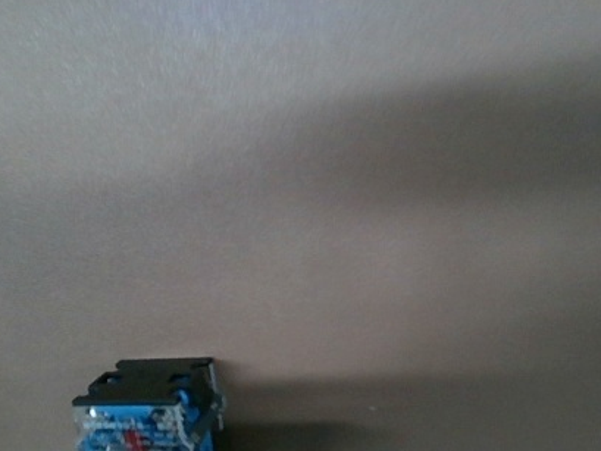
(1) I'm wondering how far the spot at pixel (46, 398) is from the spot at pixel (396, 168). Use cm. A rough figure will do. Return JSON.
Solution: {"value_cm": 14}
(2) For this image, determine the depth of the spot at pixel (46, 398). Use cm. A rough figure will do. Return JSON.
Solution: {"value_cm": 18}
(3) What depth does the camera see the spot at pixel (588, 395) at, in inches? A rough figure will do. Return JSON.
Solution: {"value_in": 6}
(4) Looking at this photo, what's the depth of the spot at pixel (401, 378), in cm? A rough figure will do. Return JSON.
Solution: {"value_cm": 16}
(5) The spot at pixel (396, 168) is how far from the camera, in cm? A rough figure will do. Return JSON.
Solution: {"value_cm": 15}
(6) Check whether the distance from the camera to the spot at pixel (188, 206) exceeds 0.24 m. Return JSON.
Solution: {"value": false}
